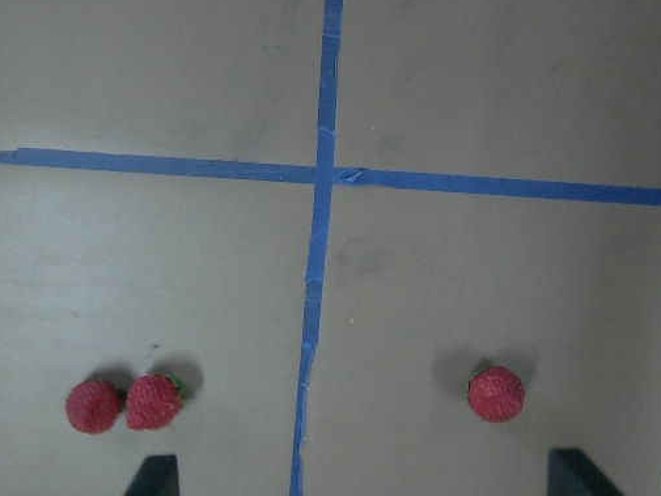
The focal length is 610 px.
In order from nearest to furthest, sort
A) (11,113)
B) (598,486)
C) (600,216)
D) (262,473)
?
(598,486)
(11,113)
(600,216)
(262,473)

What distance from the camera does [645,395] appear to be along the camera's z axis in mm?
377

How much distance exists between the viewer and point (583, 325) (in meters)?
0.367

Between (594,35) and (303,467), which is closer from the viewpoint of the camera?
(594,35)

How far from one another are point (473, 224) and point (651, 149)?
0.353ft

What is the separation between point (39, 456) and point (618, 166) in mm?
387

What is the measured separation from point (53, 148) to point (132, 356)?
12.9cm

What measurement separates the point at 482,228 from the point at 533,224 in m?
0.030

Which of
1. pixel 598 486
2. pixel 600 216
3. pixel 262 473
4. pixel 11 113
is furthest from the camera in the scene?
pixel 262 473

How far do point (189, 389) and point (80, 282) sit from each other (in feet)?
0.298

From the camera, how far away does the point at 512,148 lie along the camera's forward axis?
1.133ft

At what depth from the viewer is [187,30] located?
0.328 metres

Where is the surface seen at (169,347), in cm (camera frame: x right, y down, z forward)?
(-9.7, 6.0, 36.2)

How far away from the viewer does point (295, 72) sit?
334 millimetres

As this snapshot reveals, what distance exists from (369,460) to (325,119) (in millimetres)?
210

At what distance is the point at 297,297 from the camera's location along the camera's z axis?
0.358 meters

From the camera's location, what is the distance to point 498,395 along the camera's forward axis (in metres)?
0.342

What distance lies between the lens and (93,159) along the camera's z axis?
1.112 ft

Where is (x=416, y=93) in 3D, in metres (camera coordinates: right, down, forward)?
(0.048, -0.086, 0.338)

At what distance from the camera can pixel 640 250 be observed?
0.359m

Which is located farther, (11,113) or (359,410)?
(359,410)

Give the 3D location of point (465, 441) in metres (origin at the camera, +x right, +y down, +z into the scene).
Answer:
(0.083, 0.120, 0.380)
